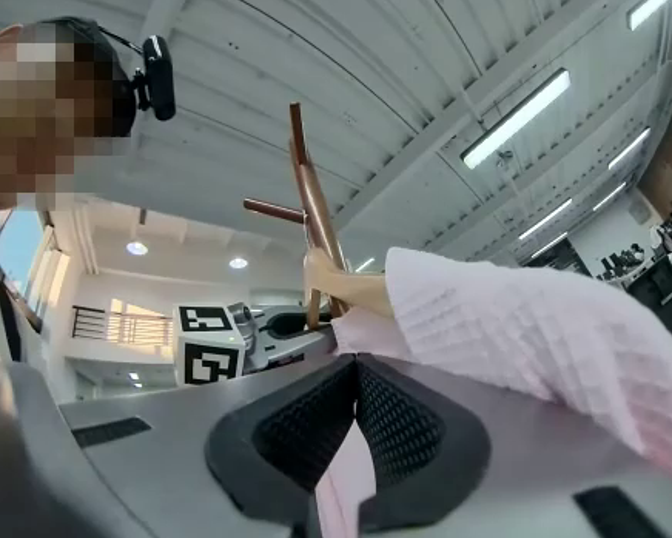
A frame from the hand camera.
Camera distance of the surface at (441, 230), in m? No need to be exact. about 3.2 m
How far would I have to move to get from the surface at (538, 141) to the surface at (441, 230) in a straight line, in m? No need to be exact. about 1.8 m
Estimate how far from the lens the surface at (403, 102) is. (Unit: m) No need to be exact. about 1.4 m
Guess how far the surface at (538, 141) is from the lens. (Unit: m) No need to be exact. about 1.9 m
